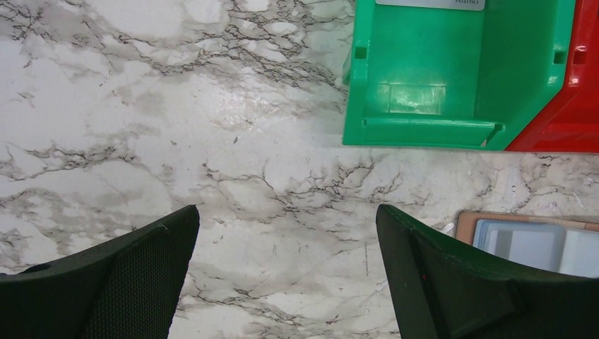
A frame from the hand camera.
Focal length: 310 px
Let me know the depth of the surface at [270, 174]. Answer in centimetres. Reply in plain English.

That's 26.8 centimeters.

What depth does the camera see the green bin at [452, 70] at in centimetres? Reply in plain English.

It's about 24.7 centimeters away.

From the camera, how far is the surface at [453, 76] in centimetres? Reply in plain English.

It's about 24.7 centimeters away.

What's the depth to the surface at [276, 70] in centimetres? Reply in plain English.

Depth: 25.6 centimeters.

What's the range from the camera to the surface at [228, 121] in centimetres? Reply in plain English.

Its depth is about 26.3 centimeters.

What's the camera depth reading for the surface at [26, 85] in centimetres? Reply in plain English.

26.7 centimeters from the camera.

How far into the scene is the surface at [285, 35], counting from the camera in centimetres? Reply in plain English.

It's roughly 25.1 centimeters from the lens.

